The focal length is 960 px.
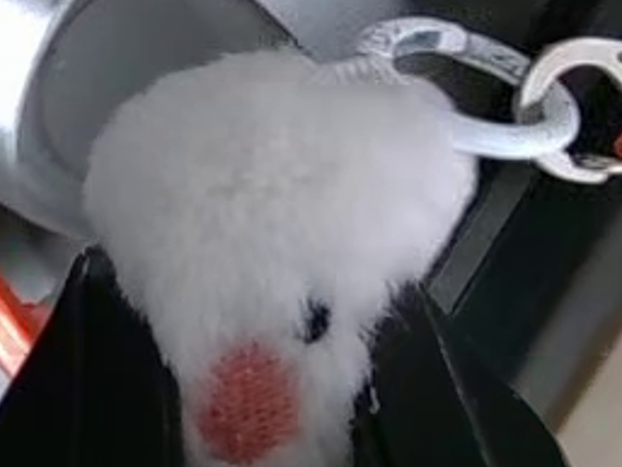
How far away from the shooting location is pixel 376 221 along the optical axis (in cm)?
7.5

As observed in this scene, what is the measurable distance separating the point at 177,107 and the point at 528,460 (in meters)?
0.037

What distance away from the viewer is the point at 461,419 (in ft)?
0.239

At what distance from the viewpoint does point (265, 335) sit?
0.231ft

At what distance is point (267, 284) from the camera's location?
0.071 metres

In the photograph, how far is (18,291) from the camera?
0.790m

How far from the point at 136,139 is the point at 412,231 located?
2.3 centimetres

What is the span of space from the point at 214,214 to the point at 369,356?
0.051 feet

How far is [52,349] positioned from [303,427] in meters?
0.019

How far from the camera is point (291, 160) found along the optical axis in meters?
0.073

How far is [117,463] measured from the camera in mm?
64

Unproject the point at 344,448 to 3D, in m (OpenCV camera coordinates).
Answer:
(0.002, 0.015, 0.072)

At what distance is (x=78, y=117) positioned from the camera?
0.229m

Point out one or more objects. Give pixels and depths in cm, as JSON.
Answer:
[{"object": "white plush charm", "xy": [265, 211], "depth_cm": 7.2}]

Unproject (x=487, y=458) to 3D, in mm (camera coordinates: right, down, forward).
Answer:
(12, 16, 71)
